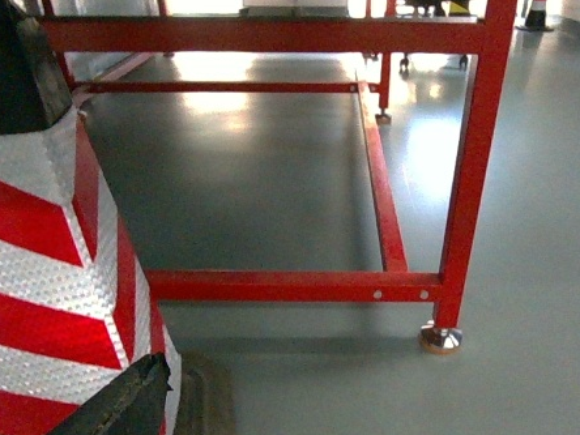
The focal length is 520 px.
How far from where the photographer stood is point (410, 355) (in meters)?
0.921

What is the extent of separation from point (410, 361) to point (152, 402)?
34.75 inches

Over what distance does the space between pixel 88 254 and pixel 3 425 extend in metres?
0.231

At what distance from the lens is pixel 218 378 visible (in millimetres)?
868

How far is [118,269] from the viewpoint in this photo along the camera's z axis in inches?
24.23

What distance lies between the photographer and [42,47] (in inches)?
20.60

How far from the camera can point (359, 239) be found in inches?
50.58

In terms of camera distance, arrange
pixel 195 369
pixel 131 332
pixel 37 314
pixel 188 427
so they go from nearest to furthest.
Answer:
pixel 37 314, pixel 131 332, pixel 188 427, pixel 195 369

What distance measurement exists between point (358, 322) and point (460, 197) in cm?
35.0

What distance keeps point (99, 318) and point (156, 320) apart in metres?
0.177

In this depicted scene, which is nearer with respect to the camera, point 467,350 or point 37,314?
point 37,314

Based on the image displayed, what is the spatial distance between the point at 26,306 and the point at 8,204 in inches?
4.28

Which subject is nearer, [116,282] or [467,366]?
[116,282]

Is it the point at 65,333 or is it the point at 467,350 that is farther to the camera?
the point at 467,350

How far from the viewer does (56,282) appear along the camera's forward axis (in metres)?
0.540

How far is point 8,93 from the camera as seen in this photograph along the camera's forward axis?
0.480m

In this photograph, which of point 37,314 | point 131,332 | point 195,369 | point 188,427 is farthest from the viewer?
point 195,369

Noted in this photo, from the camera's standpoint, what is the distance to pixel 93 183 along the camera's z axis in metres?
0.593

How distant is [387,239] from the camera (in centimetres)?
101.7

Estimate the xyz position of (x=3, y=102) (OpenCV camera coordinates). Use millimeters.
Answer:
(-249, -99, 481)

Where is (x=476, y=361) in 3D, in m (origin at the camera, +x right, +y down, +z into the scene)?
(0.332, 0.257, 0.901)

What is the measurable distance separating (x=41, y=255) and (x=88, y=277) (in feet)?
0.158

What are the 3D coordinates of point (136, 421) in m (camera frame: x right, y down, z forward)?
(-0.025, 0.033, 0.085)
